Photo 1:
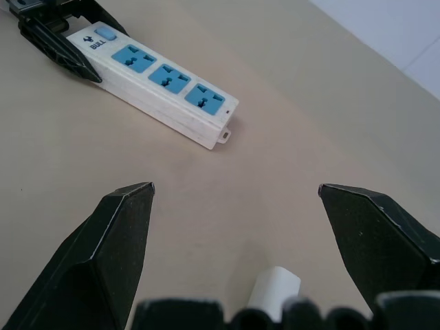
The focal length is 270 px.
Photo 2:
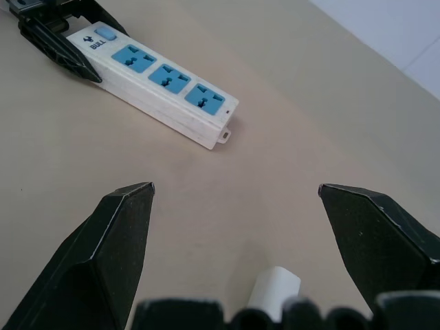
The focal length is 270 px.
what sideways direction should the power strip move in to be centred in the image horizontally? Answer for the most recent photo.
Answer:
right
